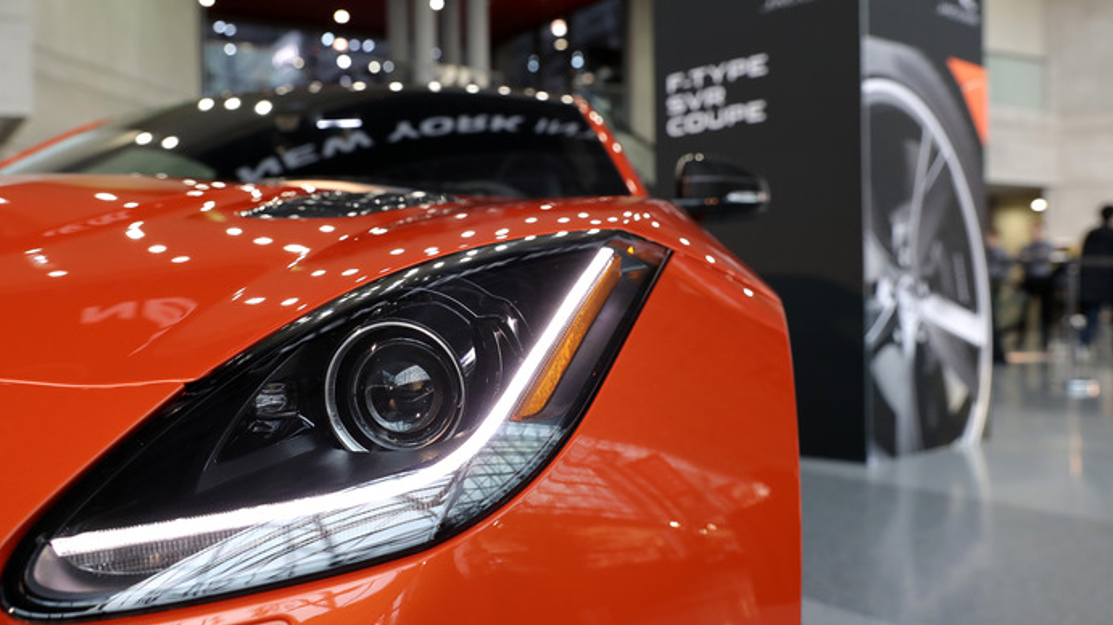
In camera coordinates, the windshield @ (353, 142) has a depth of 2.8 m.
